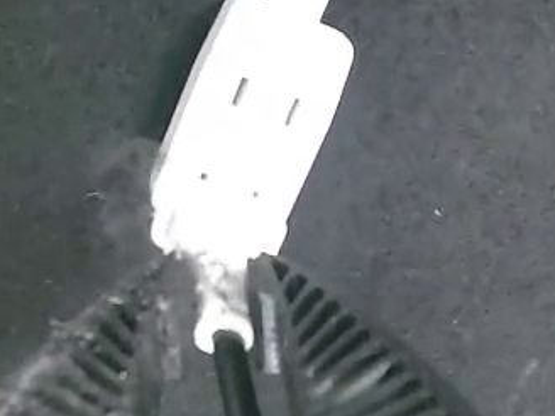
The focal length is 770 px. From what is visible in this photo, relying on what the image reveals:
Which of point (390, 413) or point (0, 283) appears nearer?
point (390, 413)

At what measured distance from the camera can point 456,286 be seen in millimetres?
200

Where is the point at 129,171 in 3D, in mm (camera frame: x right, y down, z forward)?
(-34, -8, 176)

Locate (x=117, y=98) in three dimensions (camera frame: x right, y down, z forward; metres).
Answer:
(-0.035, -0.024, 0.169)

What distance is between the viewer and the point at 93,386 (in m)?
0.097

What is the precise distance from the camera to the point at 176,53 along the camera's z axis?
167 millimetres

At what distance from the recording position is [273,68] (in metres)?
0.155

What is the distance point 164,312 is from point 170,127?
62mm

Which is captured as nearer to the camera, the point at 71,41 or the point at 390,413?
the point at 390,413

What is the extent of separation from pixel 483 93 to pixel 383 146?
2.6 centimetres

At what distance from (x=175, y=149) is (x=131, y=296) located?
0.157 feet

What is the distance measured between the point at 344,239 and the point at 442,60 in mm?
49

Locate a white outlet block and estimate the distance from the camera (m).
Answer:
[249,120], 0.156 m

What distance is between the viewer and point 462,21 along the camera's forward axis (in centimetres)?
17.3

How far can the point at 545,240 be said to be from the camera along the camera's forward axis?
0.653 ft

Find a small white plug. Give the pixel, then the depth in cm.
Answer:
[220,323], 12.6 cm

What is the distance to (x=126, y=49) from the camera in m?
0.165

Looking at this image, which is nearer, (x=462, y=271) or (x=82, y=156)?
(x=82, y=156)

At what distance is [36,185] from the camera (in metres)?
0.173
